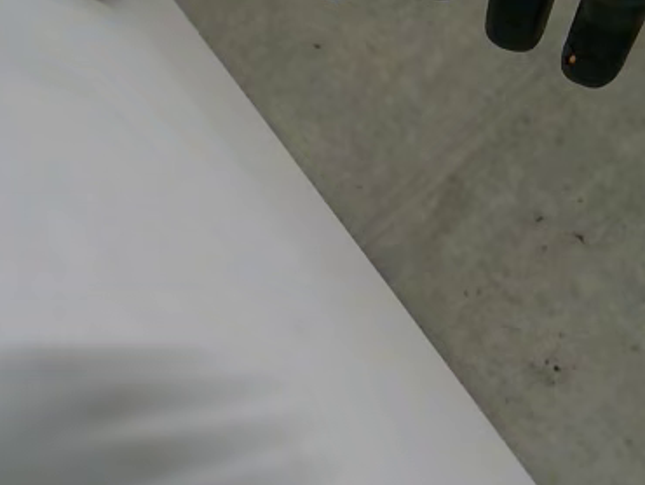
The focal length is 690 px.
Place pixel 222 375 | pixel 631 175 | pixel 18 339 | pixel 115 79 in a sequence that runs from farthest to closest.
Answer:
pixel 631 175
pixel 115 79
pixel 222 375
pixel 18 339

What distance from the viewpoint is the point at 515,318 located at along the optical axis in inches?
24.97

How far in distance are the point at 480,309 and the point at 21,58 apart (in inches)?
17.52

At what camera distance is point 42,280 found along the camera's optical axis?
0.27 meters

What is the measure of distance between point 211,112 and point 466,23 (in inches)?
10.70

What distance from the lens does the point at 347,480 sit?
0.35 metres

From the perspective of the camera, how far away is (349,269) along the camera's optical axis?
0.62m

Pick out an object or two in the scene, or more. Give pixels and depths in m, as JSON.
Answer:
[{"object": "concrete wall", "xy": [590, 264], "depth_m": 0.609}]

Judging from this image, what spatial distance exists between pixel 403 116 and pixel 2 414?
0.56 metres

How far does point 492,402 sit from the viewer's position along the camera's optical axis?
634mm

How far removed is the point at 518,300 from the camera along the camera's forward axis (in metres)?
0.63

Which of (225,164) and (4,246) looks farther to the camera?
(225,164)

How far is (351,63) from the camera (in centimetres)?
74.4

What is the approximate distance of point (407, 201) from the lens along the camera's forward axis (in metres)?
0.70

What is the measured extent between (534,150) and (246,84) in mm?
344

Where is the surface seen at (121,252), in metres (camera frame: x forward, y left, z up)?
(0.334, 0.099, -0.005)

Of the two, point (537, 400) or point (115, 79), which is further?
point (537, 400)

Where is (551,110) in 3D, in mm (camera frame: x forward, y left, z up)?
(641, -212, 122)
